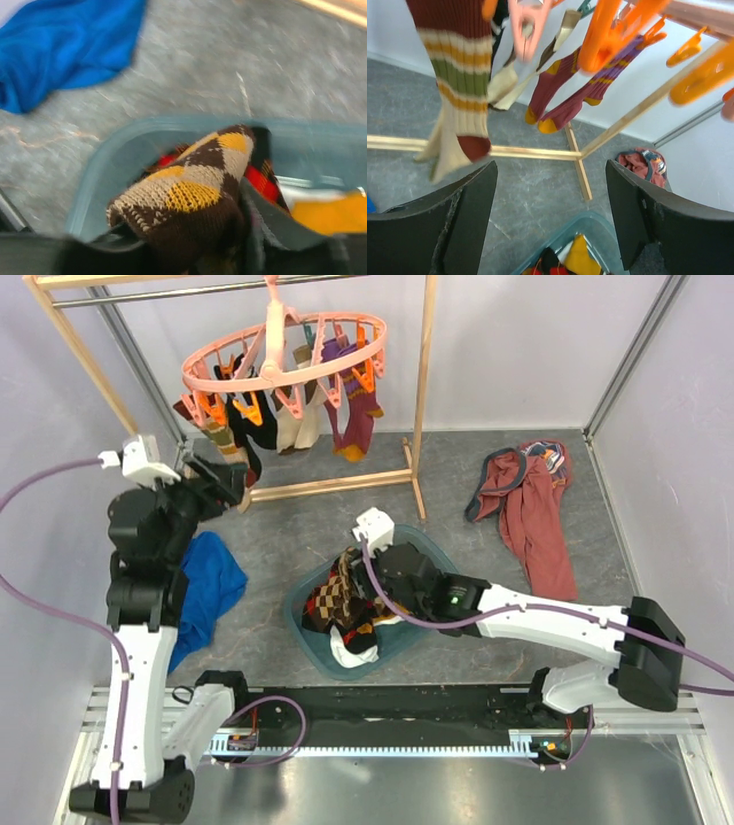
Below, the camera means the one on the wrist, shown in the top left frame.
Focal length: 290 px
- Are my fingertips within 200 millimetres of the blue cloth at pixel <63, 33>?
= No.
